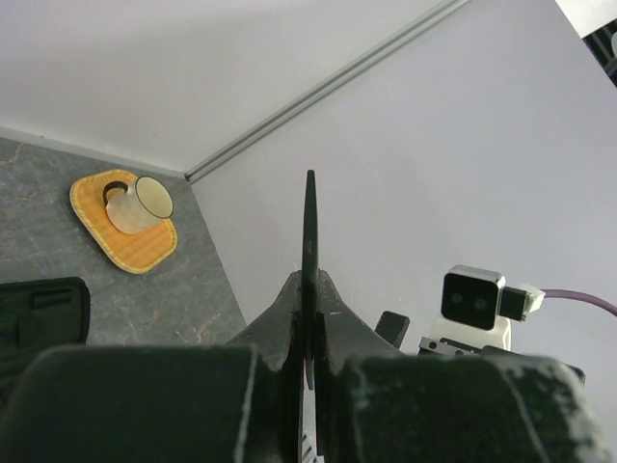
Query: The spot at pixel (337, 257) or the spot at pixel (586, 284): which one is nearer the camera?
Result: The spot at pixel (586, 284) sits closer.
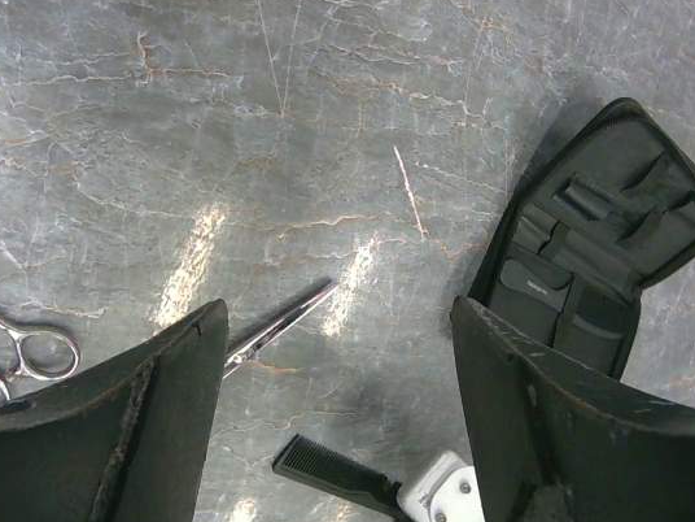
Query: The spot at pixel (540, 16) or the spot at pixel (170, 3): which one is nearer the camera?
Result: The spot at pixel (170, 3) sits closer.
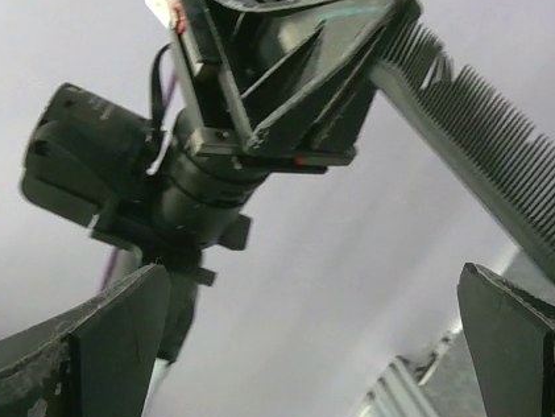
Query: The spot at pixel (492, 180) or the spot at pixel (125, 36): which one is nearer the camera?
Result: The spot at pixel (492, 180) sits closer.
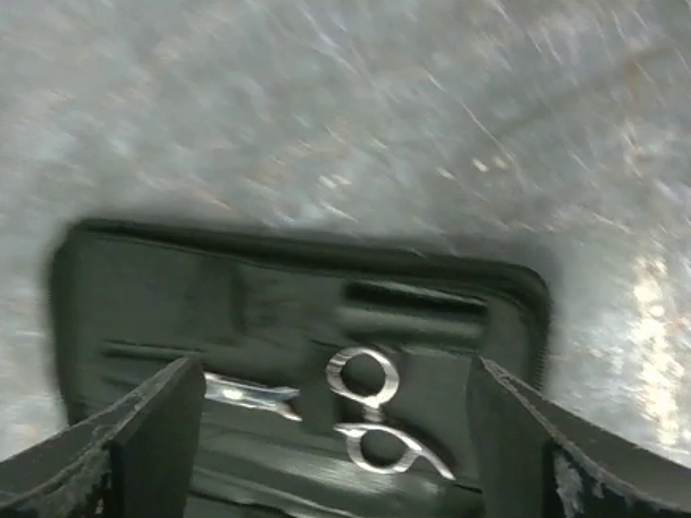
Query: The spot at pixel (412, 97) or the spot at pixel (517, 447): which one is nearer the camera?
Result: The spot at pixel (517, 447) sits closer.
